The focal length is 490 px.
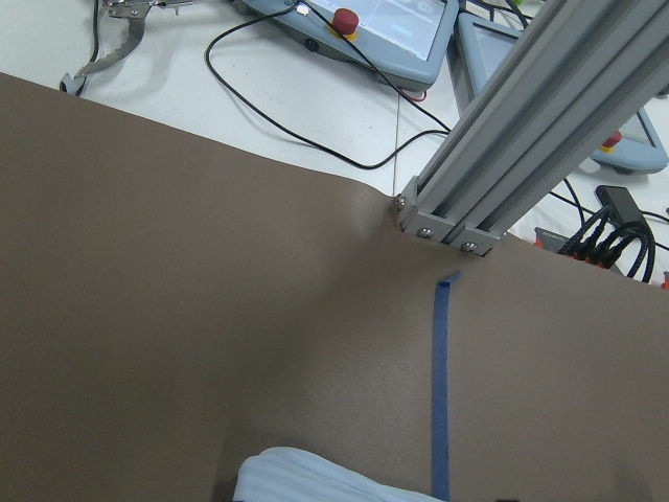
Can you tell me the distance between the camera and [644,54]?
0.696ft

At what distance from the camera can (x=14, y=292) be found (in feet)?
0.73

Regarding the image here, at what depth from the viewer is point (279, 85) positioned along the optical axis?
527 mm

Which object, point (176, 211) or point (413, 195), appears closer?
point (176, 211)

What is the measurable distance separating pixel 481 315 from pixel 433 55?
0.41 metres

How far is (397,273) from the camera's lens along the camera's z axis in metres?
0.30

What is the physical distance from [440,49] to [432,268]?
406mm

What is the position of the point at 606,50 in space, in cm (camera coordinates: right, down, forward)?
(11.8, -8.8, 21.0)

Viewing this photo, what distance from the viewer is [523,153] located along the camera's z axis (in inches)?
10.16

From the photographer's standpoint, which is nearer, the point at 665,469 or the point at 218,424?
the point at 218,424

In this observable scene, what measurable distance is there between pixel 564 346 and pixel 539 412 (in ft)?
0.18

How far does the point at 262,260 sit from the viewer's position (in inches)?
10.87

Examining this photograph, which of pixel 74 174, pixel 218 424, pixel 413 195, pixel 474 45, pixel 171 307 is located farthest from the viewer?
pixel 474 45

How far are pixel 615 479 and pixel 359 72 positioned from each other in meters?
0.48

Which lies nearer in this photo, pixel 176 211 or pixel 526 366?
pixel 176 211

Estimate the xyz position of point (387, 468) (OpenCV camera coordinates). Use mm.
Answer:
(26, 105, 238)

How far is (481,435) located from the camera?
10.38 inches

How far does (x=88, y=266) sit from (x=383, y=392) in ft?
0.54

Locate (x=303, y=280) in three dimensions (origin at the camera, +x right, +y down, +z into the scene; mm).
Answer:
(-18, 15, 278)

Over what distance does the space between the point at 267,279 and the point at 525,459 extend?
17.2cm

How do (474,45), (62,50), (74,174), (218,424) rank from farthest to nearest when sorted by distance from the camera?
(474,45), (62,50), (74,174), (218,424)

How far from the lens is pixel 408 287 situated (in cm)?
30.0

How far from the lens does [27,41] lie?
442 millimetres
